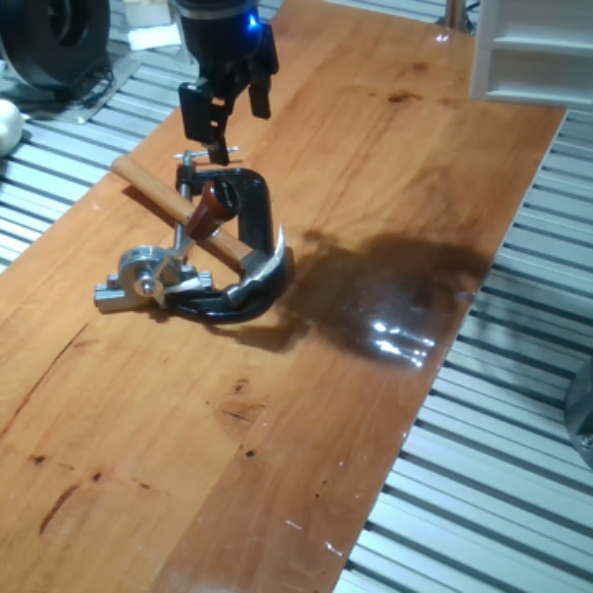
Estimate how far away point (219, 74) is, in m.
0.749
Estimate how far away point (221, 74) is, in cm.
75.1
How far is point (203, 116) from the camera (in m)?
0.743
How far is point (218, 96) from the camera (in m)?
0.767
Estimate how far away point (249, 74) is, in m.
0.795
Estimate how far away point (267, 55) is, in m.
0.821
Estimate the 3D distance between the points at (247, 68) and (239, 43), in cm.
5.3
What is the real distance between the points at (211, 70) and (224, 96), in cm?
3.6
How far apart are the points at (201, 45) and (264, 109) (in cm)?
14.5
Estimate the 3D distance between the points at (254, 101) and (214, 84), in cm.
11.1
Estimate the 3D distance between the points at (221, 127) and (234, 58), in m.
0.076
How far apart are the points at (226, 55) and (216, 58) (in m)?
0.010
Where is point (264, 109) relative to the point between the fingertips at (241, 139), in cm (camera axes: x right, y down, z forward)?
2.5, -3.6, 1.1
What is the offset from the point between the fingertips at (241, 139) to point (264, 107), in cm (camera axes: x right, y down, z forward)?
2.5, -3.7, 1.0
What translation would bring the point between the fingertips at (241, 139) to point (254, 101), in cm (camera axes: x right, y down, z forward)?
1.4, -4.5, 1.0
